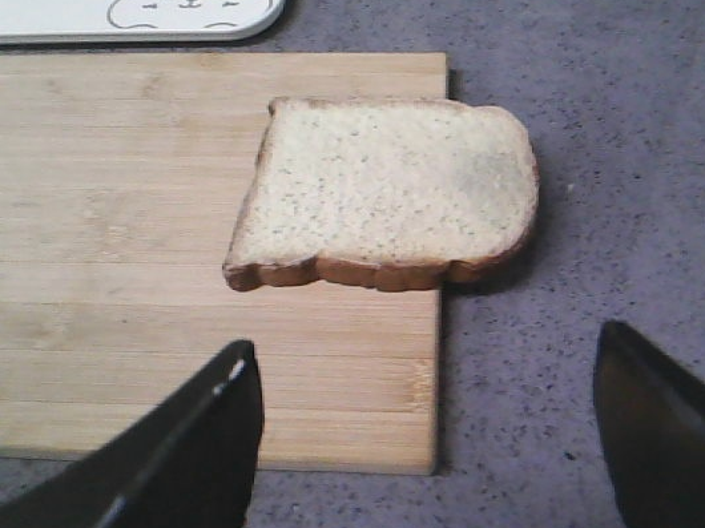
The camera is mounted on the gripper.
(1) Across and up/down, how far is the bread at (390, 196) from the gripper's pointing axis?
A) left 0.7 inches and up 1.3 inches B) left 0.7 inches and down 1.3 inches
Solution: B
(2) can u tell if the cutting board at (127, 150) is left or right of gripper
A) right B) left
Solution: B
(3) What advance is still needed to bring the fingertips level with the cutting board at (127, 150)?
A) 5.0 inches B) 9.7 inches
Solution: B
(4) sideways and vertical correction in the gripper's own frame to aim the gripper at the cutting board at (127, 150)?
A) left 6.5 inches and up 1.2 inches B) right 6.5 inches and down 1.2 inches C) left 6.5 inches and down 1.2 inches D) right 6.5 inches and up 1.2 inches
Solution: C
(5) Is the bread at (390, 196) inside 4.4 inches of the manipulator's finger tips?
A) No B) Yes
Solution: A
